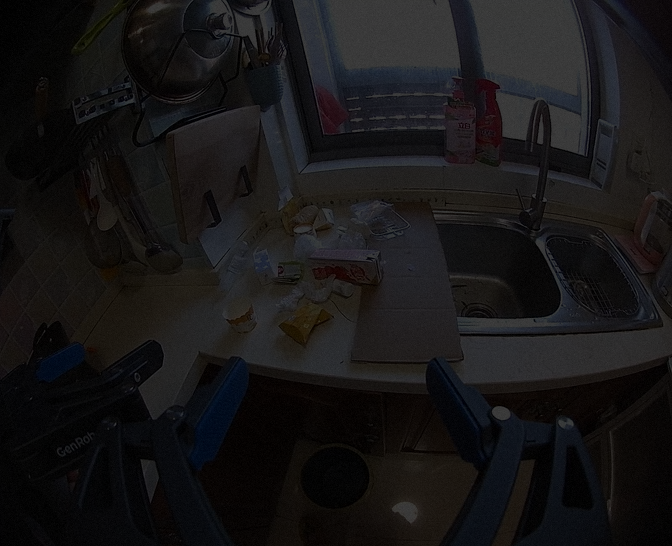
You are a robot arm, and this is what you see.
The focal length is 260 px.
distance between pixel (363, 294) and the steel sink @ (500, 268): 19.1 in
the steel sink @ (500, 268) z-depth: 25.7 in
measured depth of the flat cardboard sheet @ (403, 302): 16.7 in
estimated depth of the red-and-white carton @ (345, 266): 18.2 in
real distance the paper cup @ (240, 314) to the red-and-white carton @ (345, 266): 8.1 in
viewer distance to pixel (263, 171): 24.9 in
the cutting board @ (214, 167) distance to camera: 17.0 in
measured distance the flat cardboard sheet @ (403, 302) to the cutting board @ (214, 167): 17.5 in
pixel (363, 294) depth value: 17.9 in
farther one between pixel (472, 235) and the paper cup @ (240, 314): pixel (472, 235)
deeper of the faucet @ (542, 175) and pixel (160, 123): the faucet @ (542, 175)
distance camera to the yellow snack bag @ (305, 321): 16.0 in
